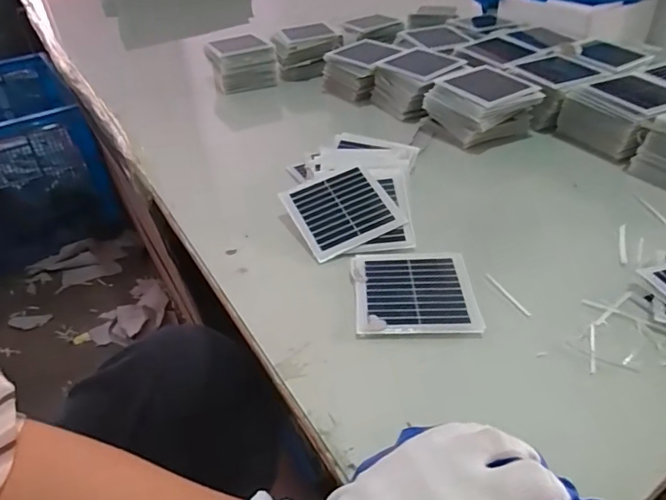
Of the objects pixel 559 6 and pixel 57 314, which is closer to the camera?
pixel 559 6

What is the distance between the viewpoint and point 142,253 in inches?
66.17

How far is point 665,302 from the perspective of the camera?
367mm

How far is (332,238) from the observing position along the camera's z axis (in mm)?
454

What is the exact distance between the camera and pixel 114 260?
1.697 m

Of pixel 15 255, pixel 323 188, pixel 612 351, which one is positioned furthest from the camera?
pixel 15 255

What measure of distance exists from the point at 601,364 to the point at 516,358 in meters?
0.058

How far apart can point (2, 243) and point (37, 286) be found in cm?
20.2

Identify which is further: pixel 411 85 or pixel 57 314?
pixel 57 314

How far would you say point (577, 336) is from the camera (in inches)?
14.02

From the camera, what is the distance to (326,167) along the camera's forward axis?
0.517 metres

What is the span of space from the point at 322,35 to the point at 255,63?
131 millimetres

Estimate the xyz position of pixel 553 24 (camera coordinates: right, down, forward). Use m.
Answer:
(0.358, -0.366, 0.780)

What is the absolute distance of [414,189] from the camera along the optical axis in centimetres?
58.9

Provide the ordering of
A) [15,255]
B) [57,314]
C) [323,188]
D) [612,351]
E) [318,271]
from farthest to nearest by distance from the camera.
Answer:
[15,255] > [57,314] > [323,188] > [318,271] > [612,351]

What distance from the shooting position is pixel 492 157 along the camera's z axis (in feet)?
1.935

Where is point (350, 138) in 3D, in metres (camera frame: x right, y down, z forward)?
(0.021, -0.132, 0.570)

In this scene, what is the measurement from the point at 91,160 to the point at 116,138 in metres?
1.106

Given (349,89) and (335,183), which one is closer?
(335,183)

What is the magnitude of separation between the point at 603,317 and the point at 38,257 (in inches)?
72.67

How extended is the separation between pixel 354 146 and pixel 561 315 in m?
0.294

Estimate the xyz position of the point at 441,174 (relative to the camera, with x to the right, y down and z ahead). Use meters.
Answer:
(0.133, -0.093, 0.590)

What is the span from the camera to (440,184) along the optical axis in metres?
0.580
